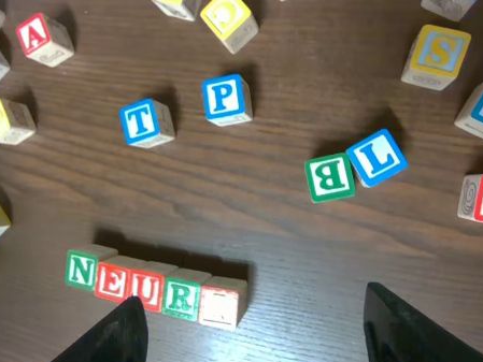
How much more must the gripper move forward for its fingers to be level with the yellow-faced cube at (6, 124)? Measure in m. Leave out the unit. 0.229
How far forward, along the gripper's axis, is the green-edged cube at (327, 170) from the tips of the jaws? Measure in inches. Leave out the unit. 6.0
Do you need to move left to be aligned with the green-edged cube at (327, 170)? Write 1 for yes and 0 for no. 0
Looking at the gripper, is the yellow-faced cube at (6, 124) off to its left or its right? left
